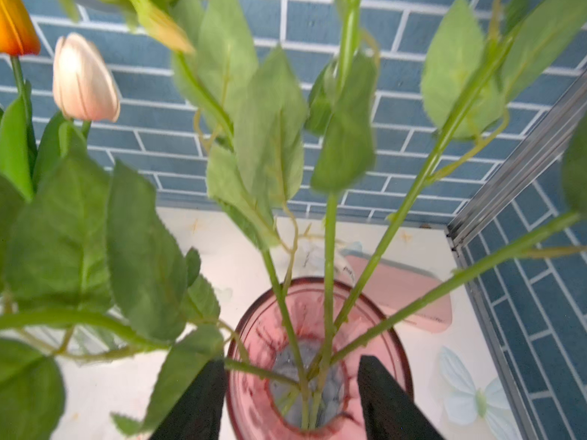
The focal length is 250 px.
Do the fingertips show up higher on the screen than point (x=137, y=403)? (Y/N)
Y
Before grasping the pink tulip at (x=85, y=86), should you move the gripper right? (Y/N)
N
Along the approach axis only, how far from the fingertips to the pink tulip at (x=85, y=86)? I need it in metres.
0.114 meters
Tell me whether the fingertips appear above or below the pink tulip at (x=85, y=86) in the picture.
below
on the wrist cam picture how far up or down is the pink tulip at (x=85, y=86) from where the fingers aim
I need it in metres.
0.089 meters up
